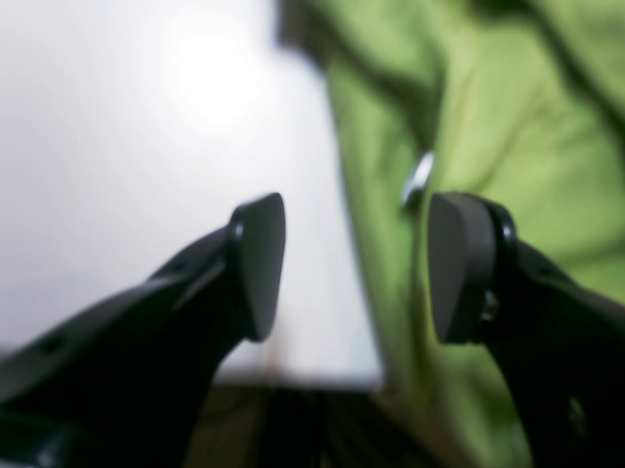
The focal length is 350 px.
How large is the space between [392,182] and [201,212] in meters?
0.085

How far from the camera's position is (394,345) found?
162 mm

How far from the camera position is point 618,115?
192mm

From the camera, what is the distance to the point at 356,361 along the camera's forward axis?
162mm

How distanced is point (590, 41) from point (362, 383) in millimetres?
243

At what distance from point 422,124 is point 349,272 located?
8.0 cm

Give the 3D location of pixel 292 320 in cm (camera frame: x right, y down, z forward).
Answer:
(-0.8, 3.8, 16.0)

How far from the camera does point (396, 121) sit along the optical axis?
0.165 meters

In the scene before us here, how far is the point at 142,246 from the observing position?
153 mm

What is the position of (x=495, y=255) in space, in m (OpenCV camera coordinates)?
(0.042, 0.005, 0.076)

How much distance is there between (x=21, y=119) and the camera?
151 millimetres

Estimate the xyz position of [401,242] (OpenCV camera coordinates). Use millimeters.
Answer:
(41, 4, 157)

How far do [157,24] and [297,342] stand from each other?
0.152 metres

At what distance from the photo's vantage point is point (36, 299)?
14.5 centimetres

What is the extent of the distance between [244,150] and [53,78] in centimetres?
7.7

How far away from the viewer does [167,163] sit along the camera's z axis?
15.8 centimetres

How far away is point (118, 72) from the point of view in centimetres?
15.9

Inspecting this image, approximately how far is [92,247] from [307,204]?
8.7 cm
